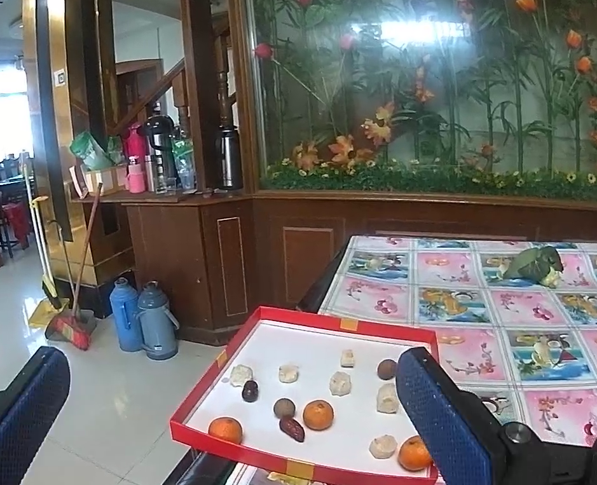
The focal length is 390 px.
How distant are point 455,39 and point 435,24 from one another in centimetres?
10.4

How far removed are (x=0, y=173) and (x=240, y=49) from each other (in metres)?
3.21

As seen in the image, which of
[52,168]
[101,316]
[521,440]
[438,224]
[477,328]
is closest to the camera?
[521,440]

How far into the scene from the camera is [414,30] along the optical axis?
1.44 m

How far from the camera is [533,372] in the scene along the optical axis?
45.3 centimetres

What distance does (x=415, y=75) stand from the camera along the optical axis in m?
1.50

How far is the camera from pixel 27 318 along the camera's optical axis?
2.10 metres

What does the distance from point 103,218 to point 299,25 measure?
1.52 m

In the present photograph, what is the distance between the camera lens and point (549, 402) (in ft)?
1.28

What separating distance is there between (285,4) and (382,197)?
0.95m

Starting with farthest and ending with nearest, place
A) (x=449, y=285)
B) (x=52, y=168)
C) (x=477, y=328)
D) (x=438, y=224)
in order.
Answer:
(x=52, y=168)
(x=438, y=224)
(x=449, y=285)
(x=477, y=328)

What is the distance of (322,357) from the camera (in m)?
0.51

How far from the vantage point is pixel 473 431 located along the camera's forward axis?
77mm

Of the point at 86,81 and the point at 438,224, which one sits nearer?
the point at 438,224

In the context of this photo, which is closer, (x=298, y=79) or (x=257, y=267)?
(x=298, y=79)

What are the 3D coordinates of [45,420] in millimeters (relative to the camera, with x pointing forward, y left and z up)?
(83, 67, -50)

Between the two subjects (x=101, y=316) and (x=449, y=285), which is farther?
(x=101, y=316)

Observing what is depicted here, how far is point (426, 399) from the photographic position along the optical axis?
9.9cm

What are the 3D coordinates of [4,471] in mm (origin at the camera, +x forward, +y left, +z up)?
(59, 64, -54)

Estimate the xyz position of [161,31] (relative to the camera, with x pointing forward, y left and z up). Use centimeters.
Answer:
(488.3, 190.3, 310.8)

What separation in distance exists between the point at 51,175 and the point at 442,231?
212.2 cm

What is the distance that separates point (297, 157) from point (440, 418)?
5.611 ft

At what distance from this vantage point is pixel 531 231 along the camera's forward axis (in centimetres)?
145.8
